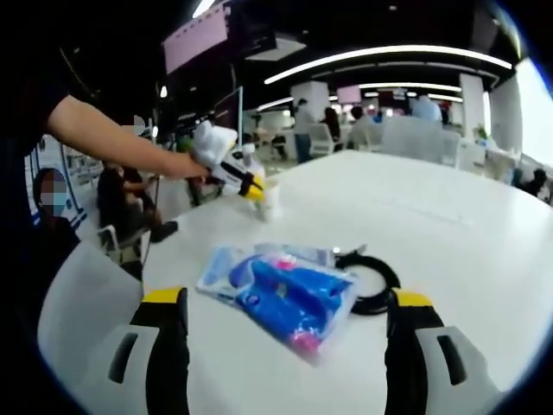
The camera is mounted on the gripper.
What distance is there between the surface at [309, 59] and the surface at [333, 178] in cm? Reply in plain English.
Going straight from the surface at [309, 59] to the surface at [333, 178] covers 439.0 cm.

What distance is there between the surface at [368, 288] and the surface at [220, 269] in cm? Reply in plain English.
Going straight from the surface at [368, 288] to the surface at [220, 269] covers 24.0 cm.

What distance is there between the surface at [153, 332] and the surface at [238, 146] in cm? Reply in plain English.
Going straight from the surface at [153, 332] to the surface at [238, 146] covers 62.7 cm.

Tell me by how much the surface at [238, 146] is farther from the camera than the surface at [300, 353]. Measure in cm. Reply in plain English.
The difference in camera distance, the surface at [238, 146] minus the surface at [300, 353], is 48.0 cm.

What depth would a depth sensor at the camera report for the surface at [368, 288] in cm? Reply in plain English.
The surface at [368, 288] is at a depth of 22.3 cm.

Estimate depth: the surface at [220, 269]. Measure in cm. Reply in plain English.
The surface at [220, 269] lies at roughly 29.4 cm from the camera.

Find the depth of the surface at [153, 332]. Measure in cm. Reply in plain English.
Along the camera's viewing axis, the surface at [153, 332] is 17.9 cm out.

